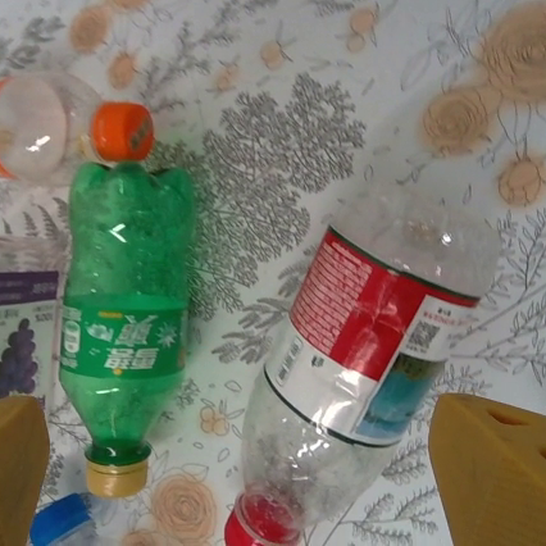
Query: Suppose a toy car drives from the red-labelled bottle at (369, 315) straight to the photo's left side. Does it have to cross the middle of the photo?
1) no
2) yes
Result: 2
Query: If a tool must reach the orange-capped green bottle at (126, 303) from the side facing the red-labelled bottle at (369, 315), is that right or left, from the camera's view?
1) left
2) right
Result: 2
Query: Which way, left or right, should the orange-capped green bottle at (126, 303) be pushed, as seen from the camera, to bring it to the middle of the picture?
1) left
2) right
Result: 2
